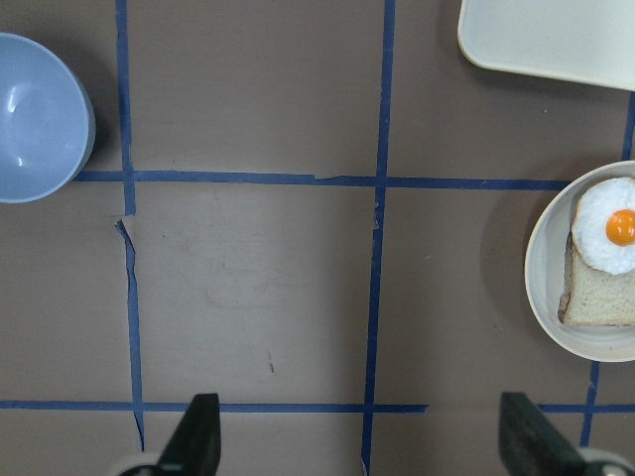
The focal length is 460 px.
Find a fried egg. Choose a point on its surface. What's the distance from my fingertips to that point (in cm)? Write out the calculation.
Where the fingertips would meet: at (355, 404), depth ≈ 16.0 cm
Fried egg: at (602, 228), depth ≈ 43.3 cm
Forward = object depth - fingertip depth = 43.3 - 16.0 = 27.3 cm
Right of the fingertips ≈ 25.4 cm
Down from the fingertips ≈ -6.8 cm
Total distance = sqrt(forward^2 + right^2 + down^2) = sqrt(27.3^2 + 25.4^2 + (-6.8)^2) = 37.9 cm
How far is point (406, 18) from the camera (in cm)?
42.0
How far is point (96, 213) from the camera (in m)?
0.44
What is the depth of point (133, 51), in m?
0.42
